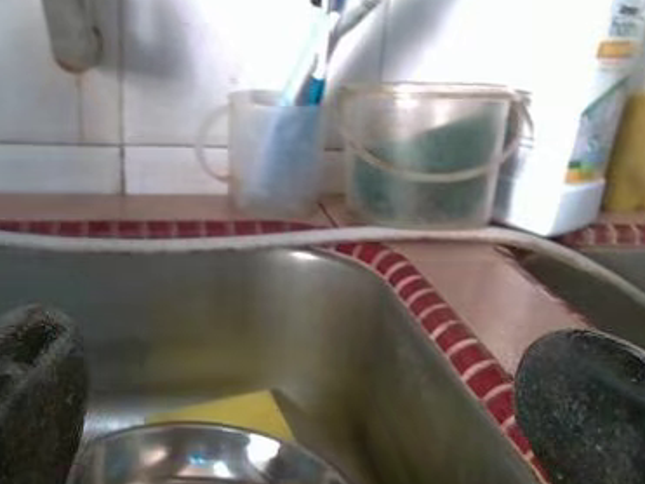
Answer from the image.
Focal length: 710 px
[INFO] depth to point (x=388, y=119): 44.5 cm
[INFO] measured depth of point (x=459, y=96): 44.8 cm
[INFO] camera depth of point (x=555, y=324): 37.9 cm
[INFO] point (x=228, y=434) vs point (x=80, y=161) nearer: point (x=228, y=434)
